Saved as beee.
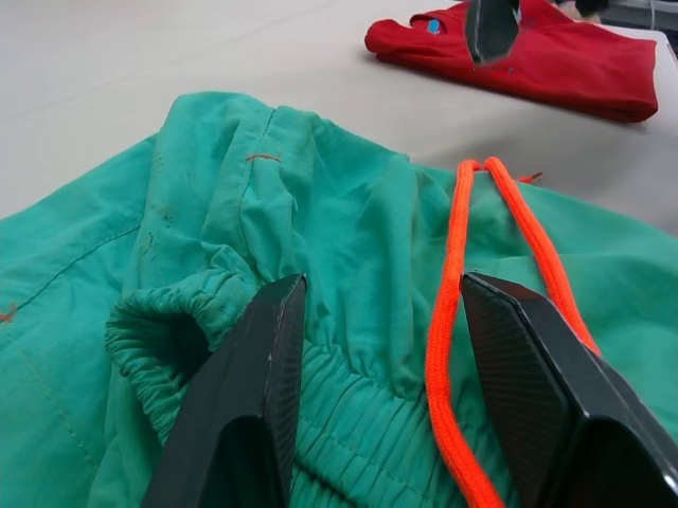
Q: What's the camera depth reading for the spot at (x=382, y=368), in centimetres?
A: Approximately 9.3 centimetres
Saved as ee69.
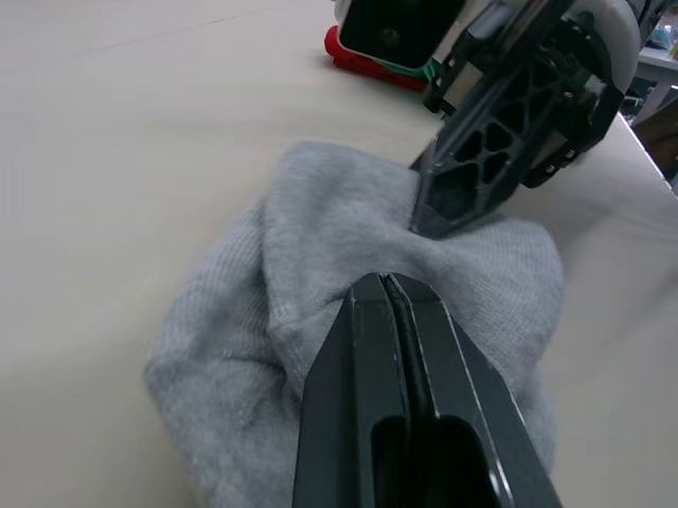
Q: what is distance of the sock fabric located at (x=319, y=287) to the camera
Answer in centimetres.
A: Approximately 9.5 centimetres
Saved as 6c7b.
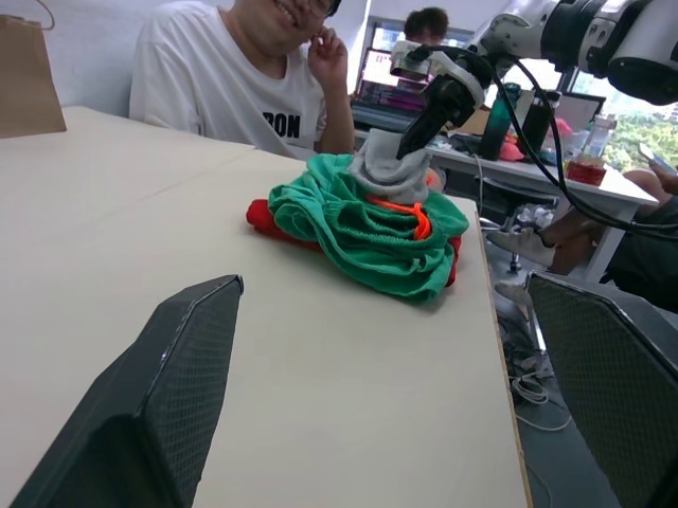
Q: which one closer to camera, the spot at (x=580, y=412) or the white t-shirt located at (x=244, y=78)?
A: The spot at (x=580, y=412)
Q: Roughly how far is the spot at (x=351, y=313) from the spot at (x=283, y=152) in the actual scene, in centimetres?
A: Approximately 67.1 centimetres
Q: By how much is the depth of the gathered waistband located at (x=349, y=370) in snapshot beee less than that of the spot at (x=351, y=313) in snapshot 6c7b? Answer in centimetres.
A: 23.7 centimetres
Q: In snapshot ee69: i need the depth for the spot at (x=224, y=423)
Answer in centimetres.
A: Approximately 7.7 centimetres
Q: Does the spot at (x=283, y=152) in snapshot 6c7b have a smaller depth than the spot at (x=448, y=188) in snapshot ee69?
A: No
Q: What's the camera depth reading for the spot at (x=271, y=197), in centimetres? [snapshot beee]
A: Approximately 11.7 centimetres
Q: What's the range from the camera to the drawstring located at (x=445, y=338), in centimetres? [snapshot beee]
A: Approximately 9.4 centimetres
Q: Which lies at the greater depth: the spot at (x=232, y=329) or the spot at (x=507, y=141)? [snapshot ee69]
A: The spot at (x=507, y=141)
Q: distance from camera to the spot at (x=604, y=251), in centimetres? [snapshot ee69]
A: Approximately 18.0 centimetres
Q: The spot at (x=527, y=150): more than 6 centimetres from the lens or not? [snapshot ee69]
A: Yes
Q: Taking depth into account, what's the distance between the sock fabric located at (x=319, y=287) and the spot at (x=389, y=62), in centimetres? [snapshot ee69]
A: Approximately 10.3 centimetres
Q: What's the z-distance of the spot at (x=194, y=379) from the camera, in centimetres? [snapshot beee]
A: Approximately 6.3 centimetres
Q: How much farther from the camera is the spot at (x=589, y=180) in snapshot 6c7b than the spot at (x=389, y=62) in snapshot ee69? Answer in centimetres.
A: 95.9 centimetres
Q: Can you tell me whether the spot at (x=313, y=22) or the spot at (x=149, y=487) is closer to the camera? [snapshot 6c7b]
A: The spot at (x=149, y=487)
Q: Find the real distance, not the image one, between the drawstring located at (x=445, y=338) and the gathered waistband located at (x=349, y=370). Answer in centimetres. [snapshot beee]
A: Approximately 2.3 centimetres
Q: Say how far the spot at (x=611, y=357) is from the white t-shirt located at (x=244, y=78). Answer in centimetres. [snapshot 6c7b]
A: Approximately 90.6 centimetres
